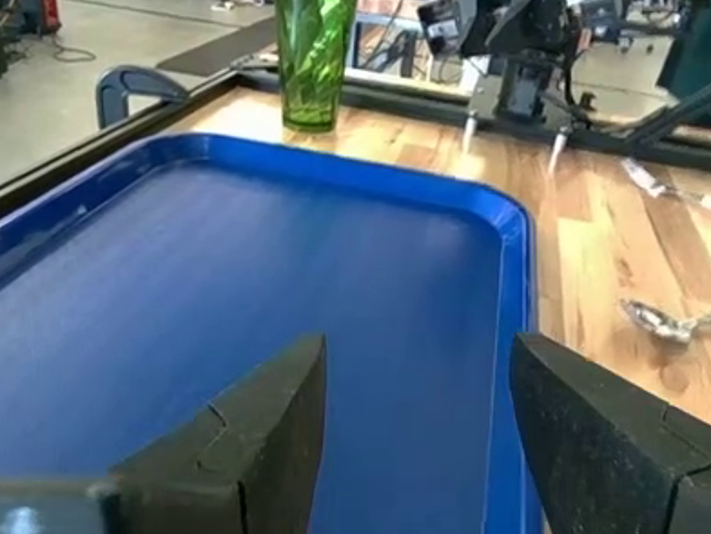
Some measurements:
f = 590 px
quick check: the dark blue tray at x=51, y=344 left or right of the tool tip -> left
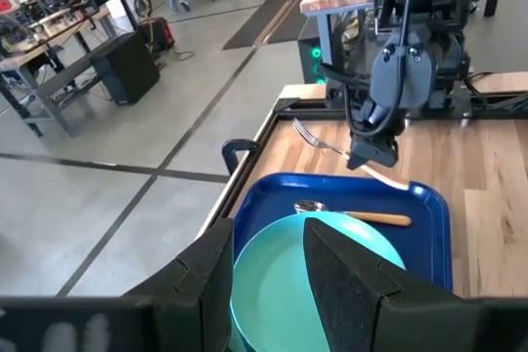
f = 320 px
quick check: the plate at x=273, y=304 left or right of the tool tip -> right
